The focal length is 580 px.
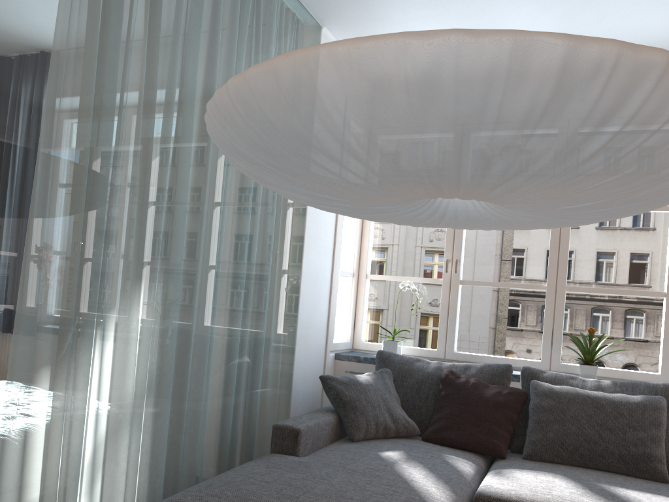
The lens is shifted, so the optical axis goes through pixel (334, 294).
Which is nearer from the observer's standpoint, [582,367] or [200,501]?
[200,501]

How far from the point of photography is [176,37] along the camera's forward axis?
2.26 meters

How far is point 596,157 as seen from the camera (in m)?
1.18

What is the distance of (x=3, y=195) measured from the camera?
1.63 metres

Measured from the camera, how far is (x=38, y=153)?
5.66ft

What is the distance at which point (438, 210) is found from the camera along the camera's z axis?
183 centimetres

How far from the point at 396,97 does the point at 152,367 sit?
1582mm

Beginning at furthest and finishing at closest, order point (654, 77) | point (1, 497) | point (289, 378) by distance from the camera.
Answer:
1. point (289, 378)
2. point (1, 497)
3. point (654, 77)

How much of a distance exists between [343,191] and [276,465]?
4.65 feet

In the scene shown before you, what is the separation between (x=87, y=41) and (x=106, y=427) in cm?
131

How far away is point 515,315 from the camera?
58.1 m

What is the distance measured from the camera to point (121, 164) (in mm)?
2039

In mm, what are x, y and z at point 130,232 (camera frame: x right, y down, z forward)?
(-741, -226, 2104)

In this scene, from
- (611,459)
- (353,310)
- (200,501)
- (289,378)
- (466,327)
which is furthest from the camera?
(466,327)

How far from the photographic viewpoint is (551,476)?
8.69ft

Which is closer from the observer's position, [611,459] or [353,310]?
[611,459]

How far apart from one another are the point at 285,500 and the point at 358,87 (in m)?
1.49

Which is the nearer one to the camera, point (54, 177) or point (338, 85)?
point (338, 85)

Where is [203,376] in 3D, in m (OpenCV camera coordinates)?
(-0.59, 0.36, 2.58)

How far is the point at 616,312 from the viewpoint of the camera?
173ft

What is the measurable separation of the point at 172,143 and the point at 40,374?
1.01 meters

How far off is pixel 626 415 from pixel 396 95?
7.99ft

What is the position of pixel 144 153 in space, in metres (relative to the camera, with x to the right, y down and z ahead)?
(-0.70, -0.52, 2.14)
